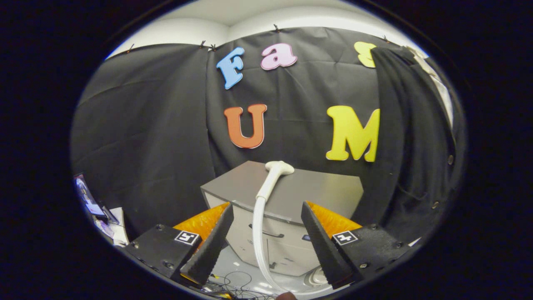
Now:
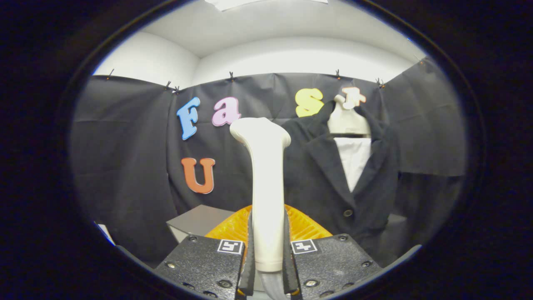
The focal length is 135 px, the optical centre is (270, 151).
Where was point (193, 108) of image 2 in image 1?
[236, 57]
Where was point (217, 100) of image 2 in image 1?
[265, 47]
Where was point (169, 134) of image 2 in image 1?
[208, 86]
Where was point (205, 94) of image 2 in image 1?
[249, 44]
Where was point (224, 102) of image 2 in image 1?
[273, 48]
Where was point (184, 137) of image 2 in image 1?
[227, 86]
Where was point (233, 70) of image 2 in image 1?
[277, 24]
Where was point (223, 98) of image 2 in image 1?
[271, 45]
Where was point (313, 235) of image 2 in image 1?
on the gripper
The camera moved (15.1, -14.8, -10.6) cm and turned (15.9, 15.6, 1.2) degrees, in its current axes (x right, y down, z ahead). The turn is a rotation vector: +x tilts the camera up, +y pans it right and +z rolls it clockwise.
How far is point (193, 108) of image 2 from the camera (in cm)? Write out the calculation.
In image 1: (236, 57)
Lens distortion: too large to triangulate
Depth by eye ≈ 85.7 cm
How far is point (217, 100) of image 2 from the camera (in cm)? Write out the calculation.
In image 1: (265, 47)
Lens distortion: too large to triangulate
Depth by eye ≈ 83.9 cm
